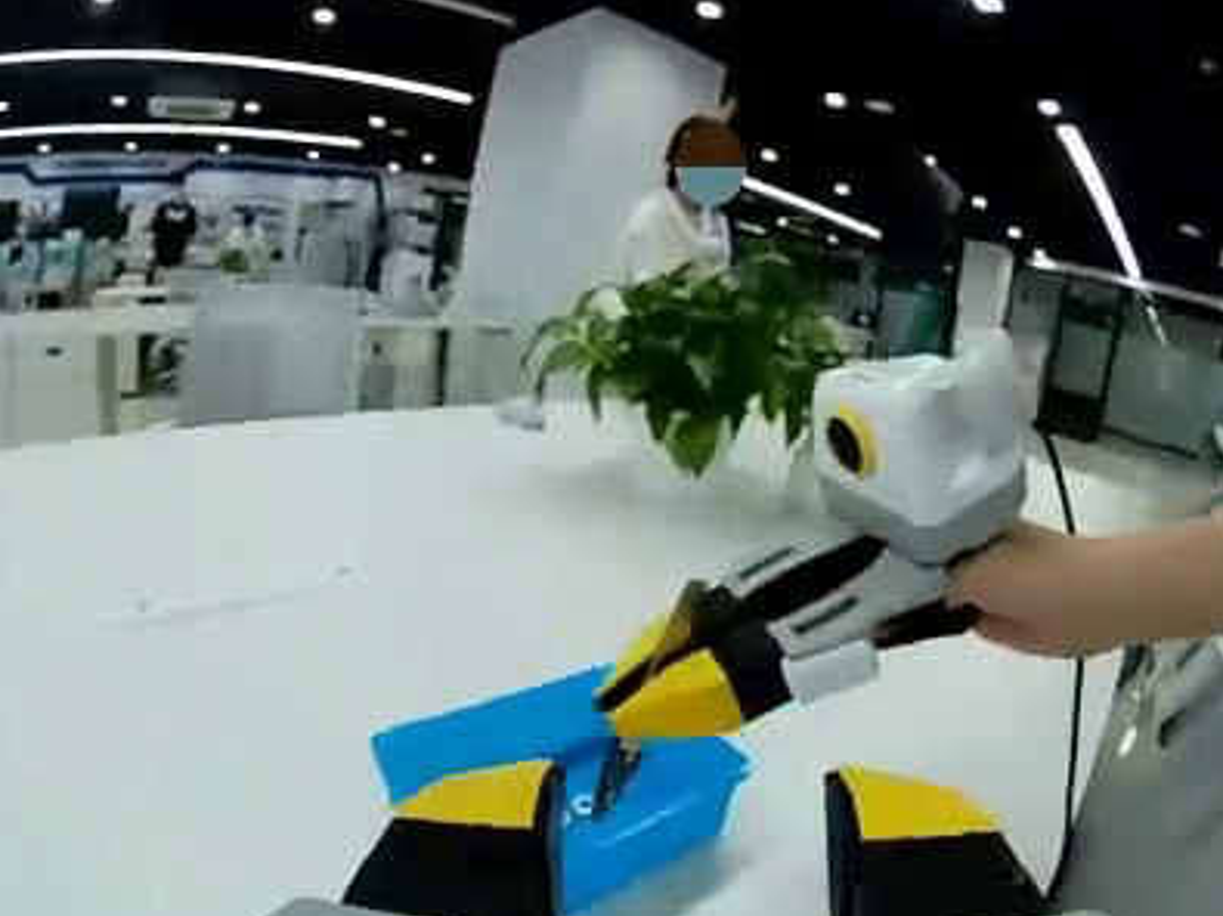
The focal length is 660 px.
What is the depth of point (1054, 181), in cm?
429.1
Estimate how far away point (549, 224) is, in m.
3.038
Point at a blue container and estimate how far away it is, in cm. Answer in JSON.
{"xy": [670, 775], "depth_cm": 36.1}
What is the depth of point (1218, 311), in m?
3.994
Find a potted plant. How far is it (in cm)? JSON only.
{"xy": [704, 351], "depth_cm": 73.8}
